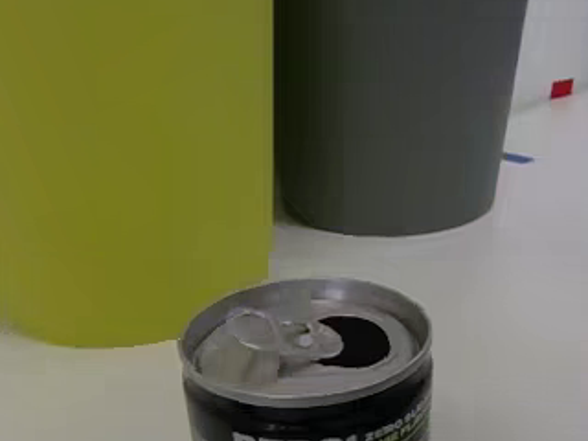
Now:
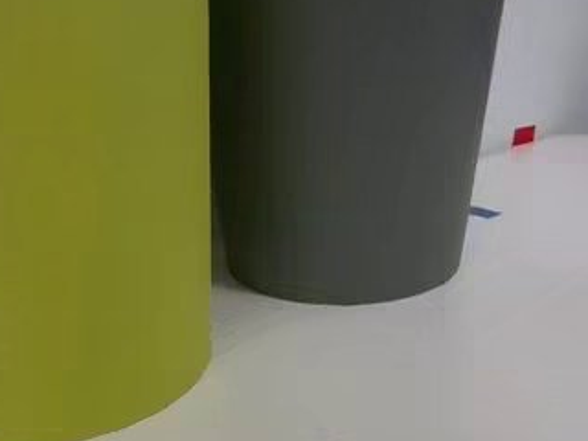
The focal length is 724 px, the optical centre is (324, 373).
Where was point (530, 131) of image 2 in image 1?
[568, 84]
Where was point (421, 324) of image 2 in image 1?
[454, 252]
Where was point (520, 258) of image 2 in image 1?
[549, 198]
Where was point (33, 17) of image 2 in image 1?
out of view
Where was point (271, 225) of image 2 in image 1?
[321, 164]
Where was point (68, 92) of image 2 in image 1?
[161, 39]
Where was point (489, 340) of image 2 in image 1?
[514, 265]
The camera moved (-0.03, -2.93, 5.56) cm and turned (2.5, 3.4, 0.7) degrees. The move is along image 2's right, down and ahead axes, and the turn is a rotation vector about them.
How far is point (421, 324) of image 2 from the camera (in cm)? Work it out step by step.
Same point in image 1: (454, 252)
Lens distortion: small
Without the rotation = (454, 252) rotated by (-2.5, -3.4, -0.7) degrees = (408, 284)
Disparity in y = 284 - 324 = -40 px
Pixels from centre = 284 - 373 = -89 px
Depth = (focal length * move down - pixels from centre * move ahead) / disparity = (724 * (-2.93) - (-89) * 5.56) / (-40) = (-2121.32 - (-494.84)) / (-40) = -1626.48 / (-40) = 40.7 cm
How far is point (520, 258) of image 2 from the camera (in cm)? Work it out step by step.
Same point in image 1: (549, 198)
Lens distortion: small
Without the rotation = (549, 198) rotated by (-2.5, -3.4, -0.7) degrees = (499, 231)
Disparity in y = 231 - 258 = -27 px
Pixels from centre = 231 - 373 = -142 px
Depth = (focal length * move down - pixels from centre * move ahead) / disparity = (724 * (-2.93) - (-142) * 5.56) / (-27) = (-2121.32 - (-789.52)) / (-27) = -1331.8 / (-27) = 49.3 cm
